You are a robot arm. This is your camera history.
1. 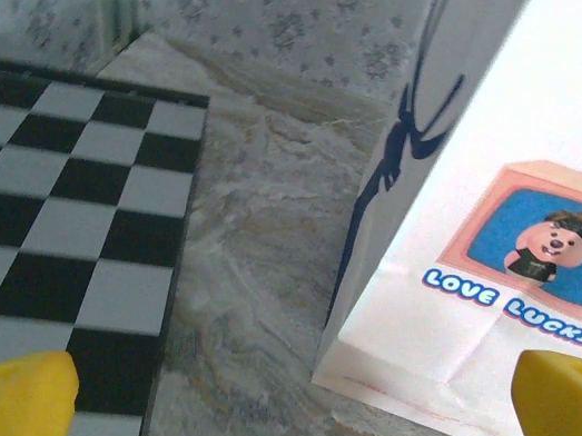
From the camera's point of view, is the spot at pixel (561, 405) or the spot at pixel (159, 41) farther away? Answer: spot at pixel (159, 41)
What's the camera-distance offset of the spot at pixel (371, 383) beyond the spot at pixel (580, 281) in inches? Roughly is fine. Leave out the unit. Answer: 3
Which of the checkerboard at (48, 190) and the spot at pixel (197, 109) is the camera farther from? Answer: spot at pixel (197, 109)
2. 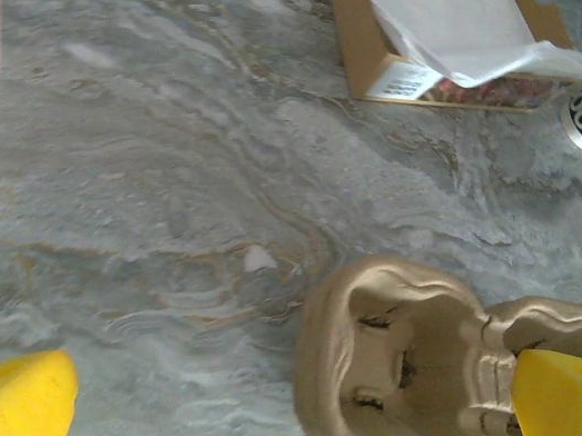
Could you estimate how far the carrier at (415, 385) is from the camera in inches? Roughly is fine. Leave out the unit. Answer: 10
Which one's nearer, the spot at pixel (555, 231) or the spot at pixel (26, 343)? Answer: spot at pixel (26, 343)
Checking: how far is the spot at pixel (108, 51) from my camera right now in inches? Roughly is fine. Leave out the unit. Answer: 12
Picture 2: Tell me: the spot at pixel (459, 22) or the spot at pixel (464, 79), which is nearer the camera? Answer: spot at pixel (464, 79)
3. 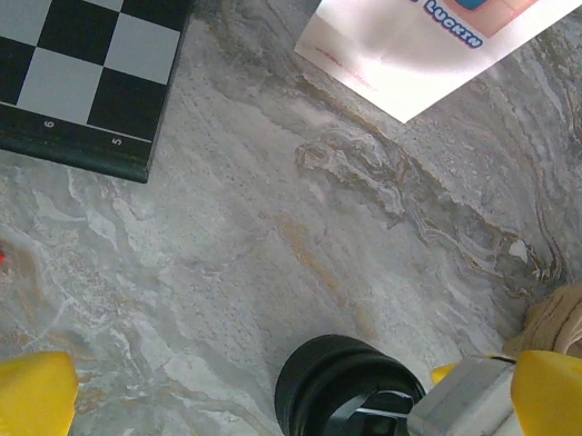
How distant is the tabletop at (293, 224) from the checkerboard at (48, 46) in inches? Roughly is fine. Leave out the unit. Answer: 8
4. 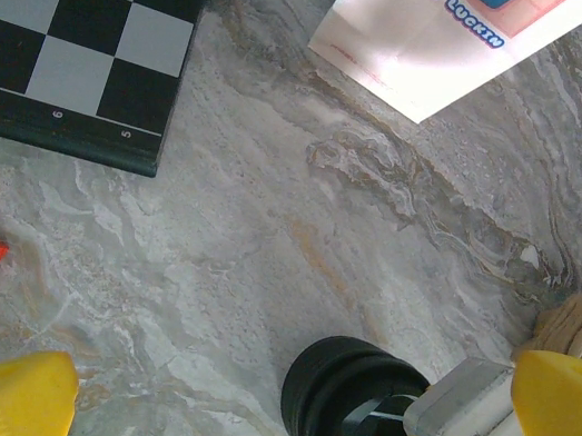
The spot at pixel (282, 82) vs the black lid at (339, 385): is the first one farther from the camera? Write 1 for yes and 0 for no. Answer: 1
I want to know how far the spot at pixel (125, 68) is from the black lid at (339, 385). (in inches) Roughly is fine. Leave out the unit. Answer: 9
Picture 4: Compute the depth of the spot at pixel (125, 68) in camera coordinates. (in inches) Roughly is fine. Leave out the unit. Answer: 11
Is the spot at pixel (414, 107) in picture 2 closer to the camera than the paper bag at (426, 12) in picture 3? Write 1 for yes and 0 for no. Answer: 0
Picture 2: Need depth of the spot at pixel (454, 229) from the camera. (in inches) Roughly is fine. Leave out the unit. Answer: 14
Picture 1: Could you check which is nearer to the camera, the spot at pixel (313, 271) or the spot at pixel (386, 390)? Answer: spot at pixel (386, 390)
